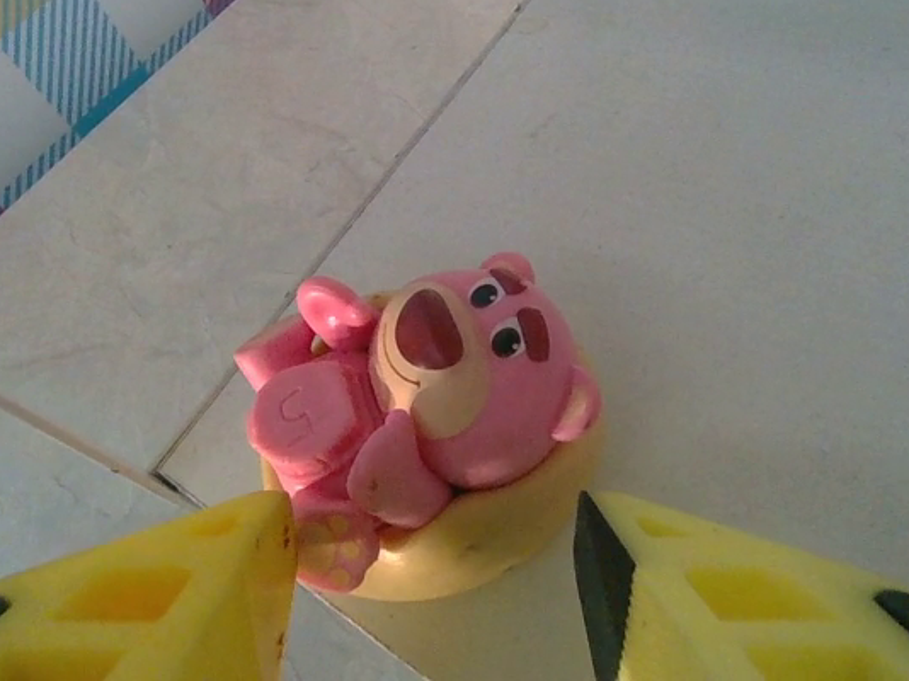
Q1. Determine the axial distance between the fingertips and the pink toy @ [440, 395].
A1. 1 centimetre

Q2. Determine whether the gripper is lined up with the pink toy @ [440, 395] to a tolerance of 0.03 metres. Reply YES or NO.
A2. YES

